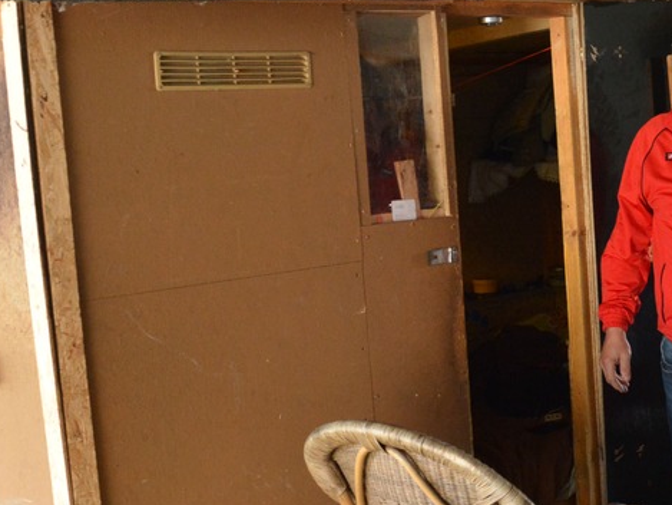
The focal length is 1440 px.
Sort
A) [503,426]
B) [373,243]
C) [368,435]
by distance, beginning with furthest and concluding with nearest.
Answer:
[503,426]
[373,243]
[368,435]

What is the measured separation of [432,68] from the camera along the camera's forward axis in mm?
4430

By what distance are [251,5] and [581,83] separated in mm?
1337

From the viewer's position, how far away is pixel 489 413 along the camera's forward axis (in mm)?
5476

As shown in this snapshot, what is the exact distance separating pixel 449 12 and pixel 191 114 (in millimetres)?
1053

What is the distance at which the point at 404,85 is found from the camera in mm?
4378

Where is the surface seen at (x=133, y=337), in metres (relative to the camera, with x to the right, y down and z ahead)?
(-0.51, 0.22, 3.78)

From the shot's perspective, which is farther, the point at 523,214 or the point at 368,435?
the point at 523,214

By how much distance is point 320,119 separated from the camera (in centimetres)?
410

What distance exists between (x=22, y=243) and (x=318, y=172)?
85 centimetres

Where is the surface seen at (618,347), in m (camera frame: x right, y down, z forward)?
(0.85, 0.29, 4.32)

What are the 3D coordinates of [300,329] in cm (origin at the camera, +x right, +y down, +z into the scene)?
(-10, 21, 407)

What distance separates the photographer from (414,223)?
170 inches

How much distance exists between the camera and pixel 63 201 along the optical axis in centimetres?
362

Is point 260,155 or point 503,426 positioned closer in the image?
point 260,155

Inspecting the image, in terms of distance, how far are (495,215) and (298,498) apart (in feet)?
8.10

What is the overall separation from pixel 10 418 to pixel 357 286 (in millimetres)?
1011

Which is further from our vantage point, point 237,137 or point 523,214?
point 523,214

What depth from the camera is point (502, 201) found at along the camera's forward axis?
246 inches

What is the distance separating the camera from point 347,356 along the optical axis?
4.16 metres

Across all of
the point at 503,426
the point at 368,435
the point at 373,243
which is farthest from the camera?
the point at 503,426

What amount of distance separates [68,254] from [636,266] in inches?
69.1

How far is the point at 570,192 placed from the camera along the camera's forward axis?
4.82 metres
